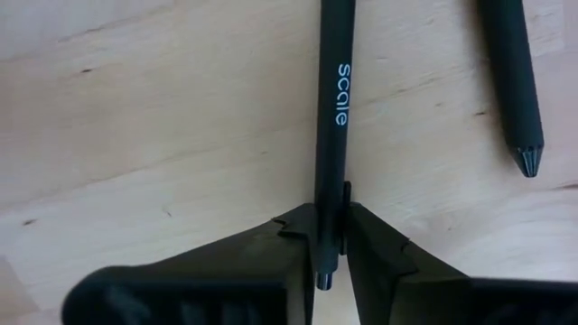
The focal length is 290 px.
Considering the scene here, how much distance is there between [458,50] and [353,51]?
33mm

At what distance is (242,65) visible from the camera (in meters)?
0.095

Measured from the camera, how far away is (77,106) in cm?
10.0

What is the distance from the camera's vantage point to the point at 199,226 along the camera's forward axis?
110mm

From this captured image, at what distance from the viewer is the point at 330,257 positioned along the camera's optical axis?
0.103 meters

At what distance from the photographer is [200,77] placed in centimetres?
9.6

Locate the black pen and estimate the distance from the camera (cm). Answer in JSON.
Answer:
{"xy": [332, 135], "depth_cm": 9.5}

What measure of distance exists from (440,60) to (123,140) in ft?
0.361

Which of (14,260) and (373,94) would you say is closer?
(373,94)

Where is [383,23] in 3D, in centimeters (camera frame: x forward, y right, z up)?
(9.0, 2.8, 4.4)

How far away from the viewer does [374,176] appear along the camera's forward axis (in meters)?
0.103

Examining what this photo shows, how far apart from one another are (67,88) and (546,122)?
162 mm

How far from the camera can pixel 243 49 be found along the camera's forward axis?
3.67 inches

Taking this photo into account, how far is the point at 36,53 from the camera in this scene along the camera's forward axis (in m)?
0.095

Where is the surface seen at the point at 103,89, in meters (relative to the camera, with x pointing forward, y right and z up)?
(0.098, -0.064, 0.026)

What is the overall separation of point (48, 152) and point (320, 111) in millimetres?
99
